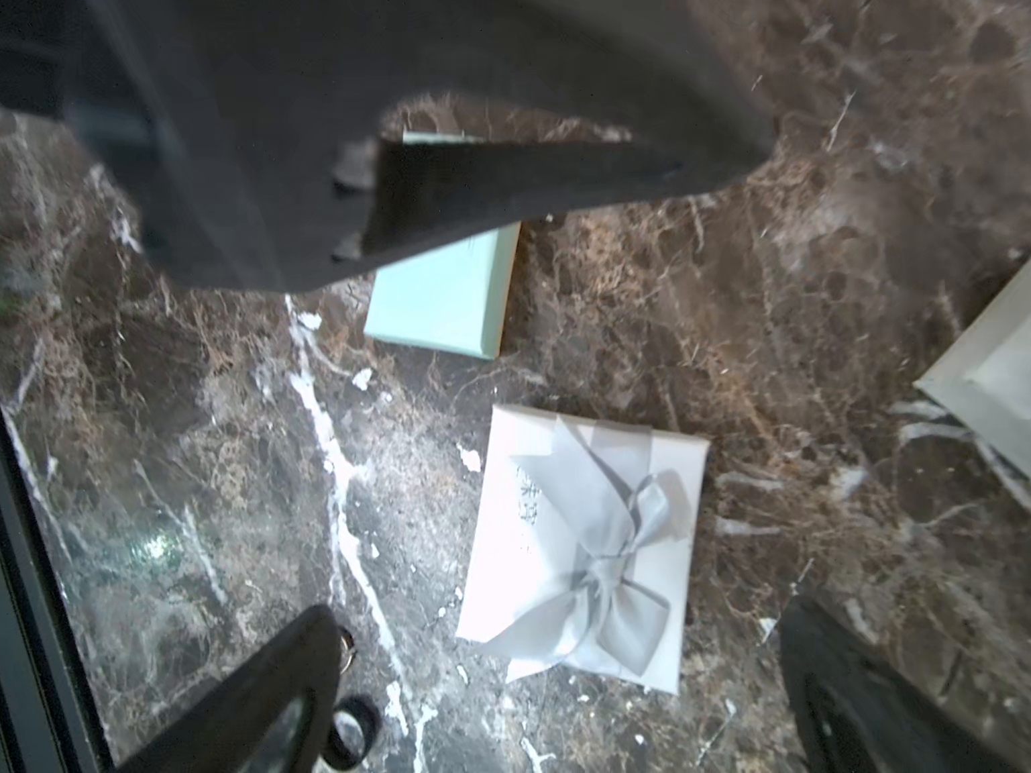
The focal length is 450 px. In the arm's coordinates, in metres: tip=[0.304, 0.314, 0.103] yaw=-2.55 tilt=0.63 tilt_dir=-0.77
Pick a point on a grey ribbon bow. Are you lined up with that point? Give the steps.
Grey ribbon bow: at (584, 545)
Spot straight below the gripper: (581, 564)
Offset right in the image: about 0.001 m
Offset up in the image: about 0.005 m
Image right, in the arm's axes = (cos(yaw), sin(yaw)) = (cos(-2.55), sin(-2.55)) = (-0.830, -0.558)
Image up, in the arm's axes = (-sin(yaw), cos(yaw)) = (0.558, -0.830)
Move = offset right * image right + offset up * image up = 0.001 * (-0.830, -0.558) + 0.005 * (0.558, -0.830) = (0.002, -0.005) m
Target = tip + move = (0.304, 0.314) + (0.002, -0.005) = (0.306, 0.309) m
Distance to move = sqrt(0.002^2 + (-0.005)^2) = 0.005 m
Lined up (within 0.02 m)? 0.005 < 0.02, so yes
